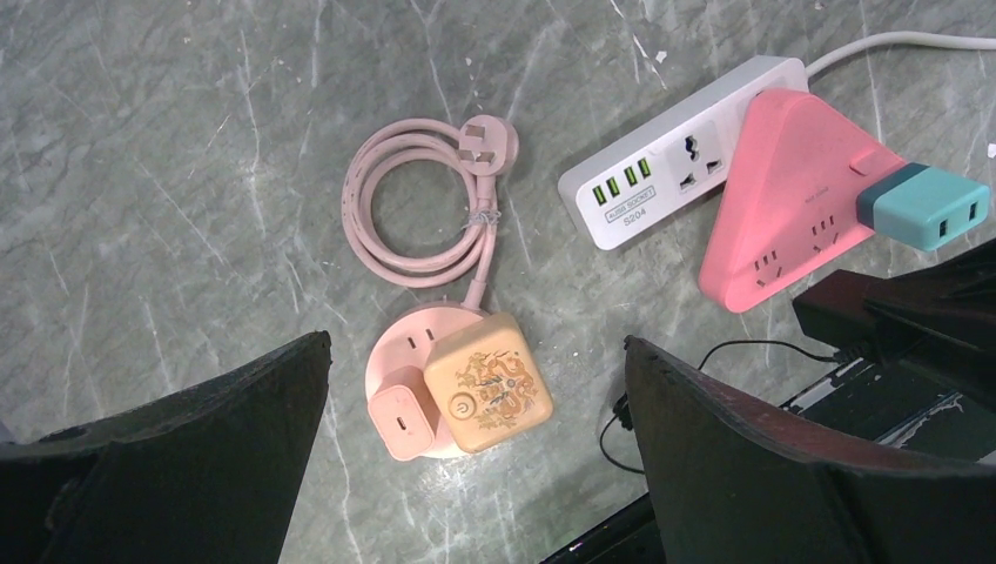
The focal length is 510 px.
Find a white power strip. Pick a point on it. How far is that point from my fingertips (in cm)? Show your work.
Where the fingertips would meet: pixel (475, 344), depth ≈ 14.9 cm
White power strip: pixel (641, 179), depth ≈ 30.6 cm
Forward = object depth − fingertip depth = 30.6 − 14.9 = 15.7 cm
Right of the fingertips ≈ 9.4 cm
Down from the fingertips ≈ -8.1 cm
Straight-line distance = √(forward² + right² + down²) = √(15.7² + 9.4² + (-8.1)²) = 20.0 cm
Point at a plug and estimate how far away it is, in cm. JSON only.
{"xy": [924, 205], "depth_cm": 27.5}
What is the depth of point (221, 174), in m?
0.335
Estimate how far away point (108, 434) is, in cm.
7.5
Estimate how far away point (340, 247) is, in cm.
34.3
